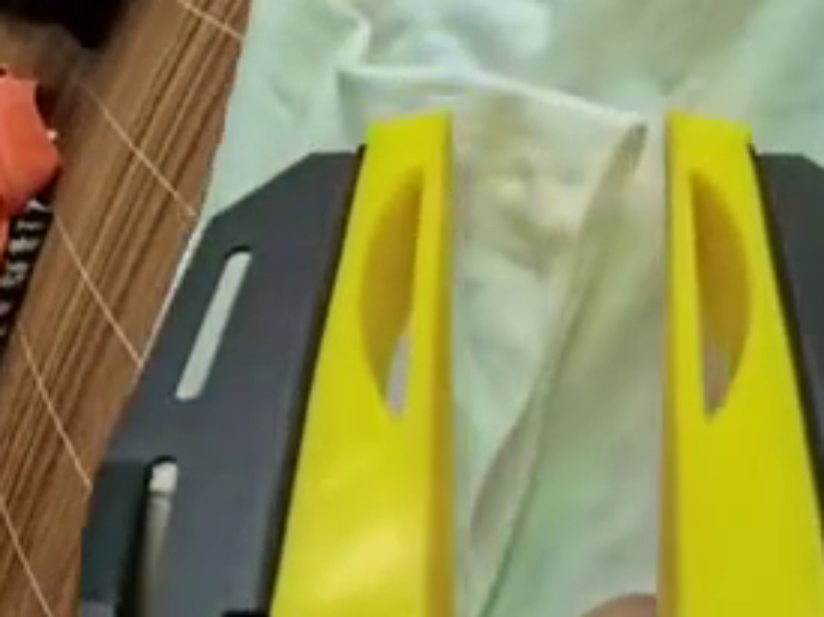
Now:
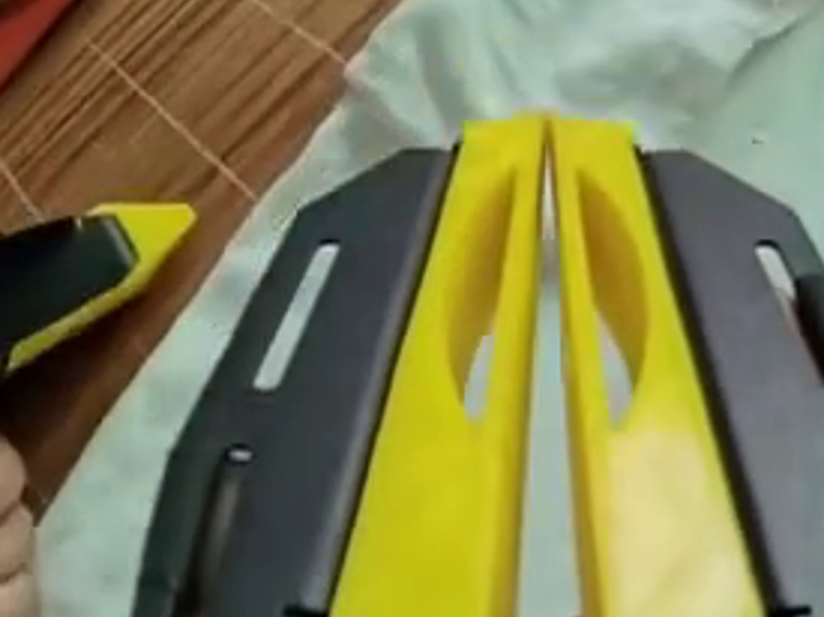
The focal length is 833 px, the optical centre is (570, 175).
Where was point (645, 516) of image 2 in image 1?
moved
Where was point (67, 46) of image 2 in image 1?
out of view
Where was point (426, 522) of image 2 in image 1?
moved
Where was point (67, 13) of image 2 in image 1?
out of view
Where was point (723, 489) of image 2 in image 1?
moved
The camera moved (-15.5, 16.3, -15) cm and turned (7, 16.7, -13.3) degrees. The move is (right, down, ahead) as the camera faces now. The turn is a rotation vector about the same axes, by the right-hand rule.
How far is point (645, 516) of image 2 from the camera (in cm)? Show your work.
Same point in image 1: it moved, so can't triangulate
Depth ≈ 6.9 cm
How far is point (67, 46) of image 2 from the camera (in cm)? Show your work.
Same point in image 1: out of view, so can't triangulate
Depth ≈ 37.8 cm
